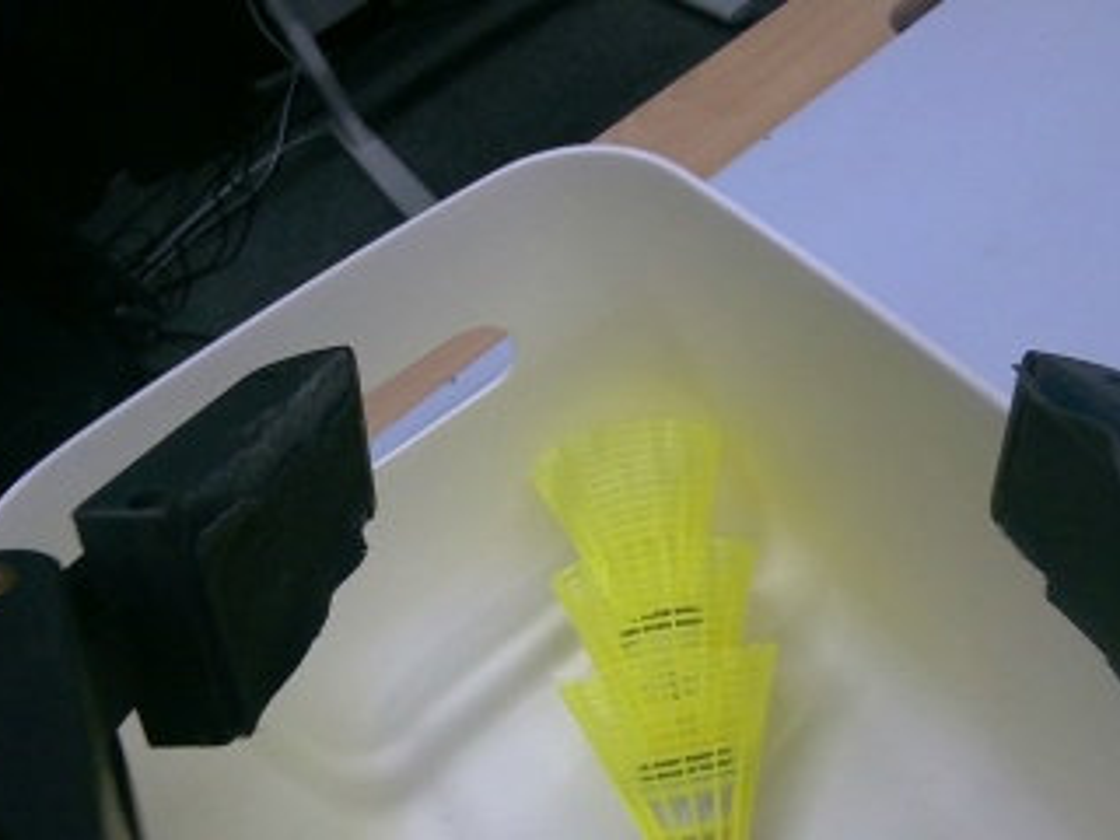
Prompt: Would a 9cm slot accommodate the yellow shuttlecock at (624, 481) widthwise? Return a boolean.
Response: true

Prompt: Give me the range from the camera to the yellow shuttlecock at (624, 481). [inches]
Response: roughly 9.4in

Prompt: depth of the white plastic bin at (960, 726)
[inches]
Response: roughly 8.8in

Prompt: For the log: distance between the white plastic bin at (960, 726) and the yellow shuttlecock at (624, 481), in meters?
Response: roughly 0.124m

